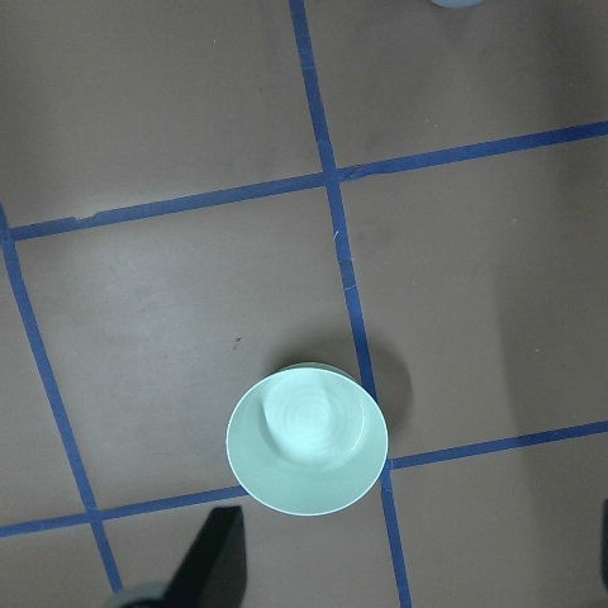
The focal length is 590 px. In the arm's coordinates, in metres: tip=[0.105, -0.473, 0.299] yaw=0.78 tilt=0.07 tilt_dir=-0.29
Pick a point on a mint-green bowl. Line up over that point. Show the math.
Mint-green bowl: at (307, 431)
Spot straight below the gripper: (378, 311)
Error right in the picture: about -0.060 m
Error up in the picture: about -0.098 m
Picture right, in the arm's axes = (cos(yaw), sin(yaw)) = (cos(0.78), sin(0.78)) = (0.711, 0.703)
Picture up, in the arm's axes = (-sin(yaw), cos(yaw)) = (-0.703, 0.711)
Move = error right * picture right + error up * picture up = -0.060 * (0.711, 0.703) + (-0.098) * (-0.703, 0.711) = (0.026, -0.112) m
Goal = tip + move = (0.105, -0.473) + (0.026, -0.112) = (0.131, -0.585) m
Length of the move = sqrt(0.026^2 + (-0.112)^2) = 0.115 m
Lined up before the move (within 0.02 m)? 0.115 >= 0.02, so no
